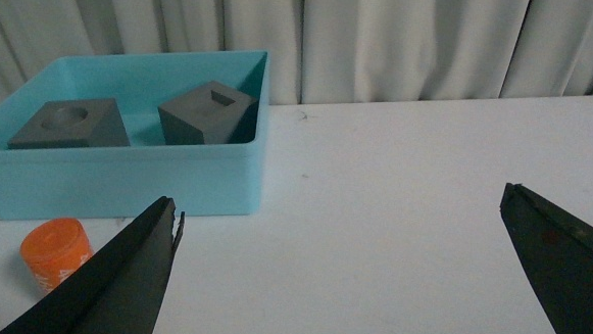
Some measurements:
Query: Are my finger tips less than 300 mm off from the square-hole cube at [81, 122]?
a) No b) Yes
Result: a
